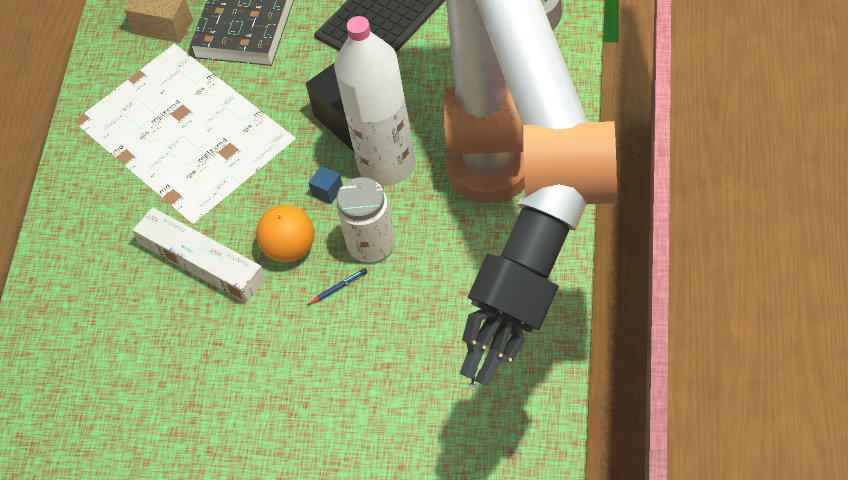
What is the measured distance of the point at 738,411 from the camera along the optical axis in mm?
2717

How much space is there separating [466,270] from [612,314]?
709mm

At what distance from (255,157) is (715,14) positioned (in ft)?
4.158

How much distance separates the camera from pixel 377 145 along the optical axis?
222.3cm

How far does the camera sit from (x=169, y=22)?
2.468 metres

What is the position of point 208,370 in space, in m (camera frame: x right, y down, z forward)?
(-0.301, 0.182, 2.162)

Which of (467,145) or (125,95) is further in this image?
(125,95)

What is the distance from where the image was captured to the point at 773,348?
9.114 ft

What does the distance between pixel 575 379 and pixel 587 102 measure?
47.7 cm

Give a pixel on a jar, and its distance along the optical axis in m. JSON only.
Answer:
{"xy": [365, 219], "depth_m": 2.142}

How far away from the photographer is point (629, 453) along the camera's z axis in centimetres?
269.4

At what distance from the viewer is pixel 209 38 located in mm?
2464

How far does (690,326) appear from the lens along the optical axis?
2.820 m

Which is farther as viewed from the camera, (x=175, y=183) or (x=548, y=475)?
(x=175, y=183)

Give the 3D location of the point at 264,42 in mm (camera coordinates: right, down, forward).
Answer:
(-252, -312, 2447)

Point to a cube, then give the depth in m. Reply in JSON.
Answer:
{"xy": [325, 184], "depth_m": 2.277}

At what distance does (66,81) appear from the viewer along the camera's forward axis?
2488mm

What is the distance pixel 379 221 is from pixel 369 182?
56mm

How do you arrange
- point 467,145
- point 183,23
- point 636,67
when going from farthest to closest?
point 636,67 > point 183,23 > point 467,145
